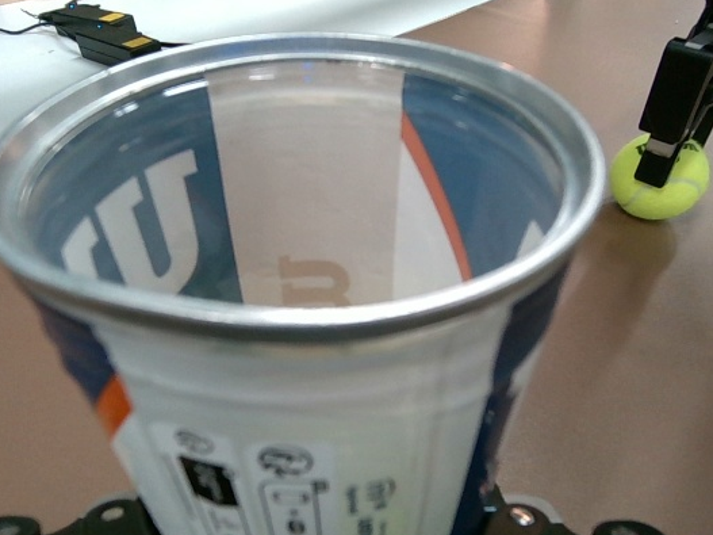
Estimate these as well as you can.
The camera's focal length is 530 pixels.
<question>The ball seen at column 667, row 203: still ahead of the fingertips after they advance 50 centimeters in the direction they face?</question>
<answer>No</answer>
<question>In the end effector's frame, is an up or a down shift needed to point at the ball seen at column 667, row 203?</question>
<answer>Up</answer>
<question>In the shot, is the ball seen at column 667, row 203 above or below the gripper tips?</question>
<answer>Above</answer>
